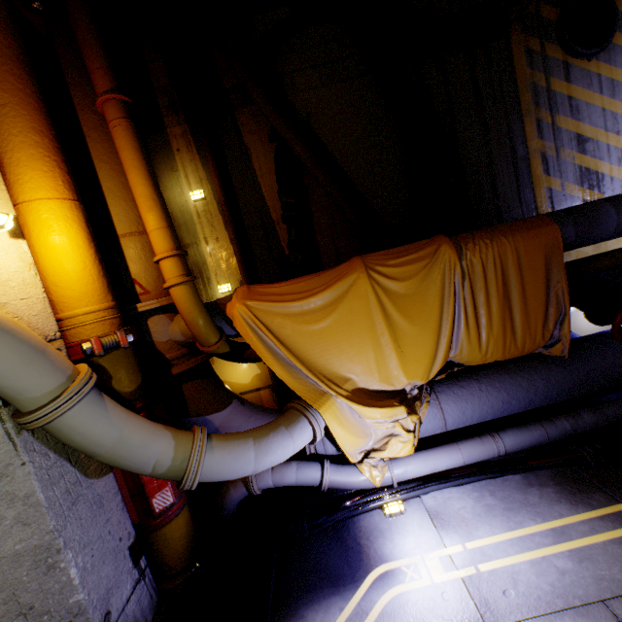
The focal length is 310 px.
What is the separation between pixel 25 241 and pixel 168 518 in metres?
2.65

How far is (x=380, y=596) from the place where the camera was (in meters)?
2.35

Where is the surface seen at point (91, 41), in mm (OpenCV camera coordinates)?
(-1976, -2432, 2805)

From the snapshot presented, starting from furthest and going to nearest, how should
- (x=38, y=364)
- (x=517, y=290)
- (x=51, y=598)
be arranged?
(x=517, y=290) > (x=51, y=598) > (x=38, y=364)

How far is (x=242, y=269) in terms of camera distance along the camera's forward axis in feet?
14.4

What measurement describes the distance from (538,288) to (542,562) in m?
2.58

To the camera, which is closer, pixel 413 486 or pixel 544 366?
pixel 413 486

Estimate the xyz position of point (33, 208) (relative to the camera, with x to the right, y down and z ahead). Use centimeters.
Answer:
(-220, -81, 246)

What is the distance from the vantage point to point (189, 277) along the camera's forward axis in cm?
302

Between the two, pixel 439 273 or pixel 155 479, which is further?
pixel 439 273

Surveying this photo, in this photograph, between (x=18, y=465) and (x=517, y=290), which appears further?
(x=517, y=290)

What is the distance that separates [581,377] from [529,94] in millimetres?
3919

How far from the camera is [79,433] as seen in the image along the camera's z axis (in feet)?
6.64

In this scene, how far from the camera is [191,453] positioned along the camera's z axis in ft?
7.72

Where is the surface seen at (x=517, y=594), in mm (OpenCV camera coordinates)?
(1422, 1950, 2141)

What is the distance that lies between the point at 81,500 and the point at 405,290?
3380mm

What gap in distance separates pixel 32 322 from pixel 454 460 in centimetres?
394

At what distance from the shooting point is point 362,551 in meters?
2.75

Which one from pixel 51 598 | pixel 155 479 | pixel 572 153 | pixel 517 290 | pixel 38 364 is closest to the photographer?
pixel 38 364

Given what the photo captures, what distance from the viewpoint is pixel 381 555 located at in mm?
2664

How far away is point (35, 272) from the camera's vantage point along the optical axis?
239 cm

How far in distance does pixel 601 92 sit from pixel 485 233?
10.7 ft

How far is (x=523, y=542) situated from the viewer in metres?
2.46
